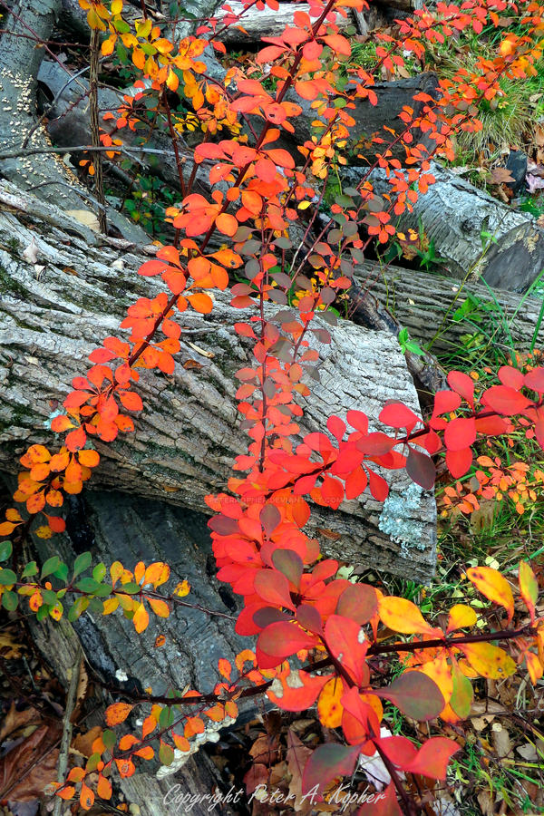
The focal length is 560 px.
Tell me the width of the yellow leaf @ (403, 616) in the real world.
That'd be about 1.6 cm.
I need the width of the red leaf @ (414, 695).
Around 1.9 cm, I'd say.
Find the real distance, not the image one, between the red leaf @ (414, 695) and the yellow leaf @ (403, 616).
Estimated: 3.4 cm.
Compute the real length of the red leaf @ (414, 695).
It's about 3.0 cm long.
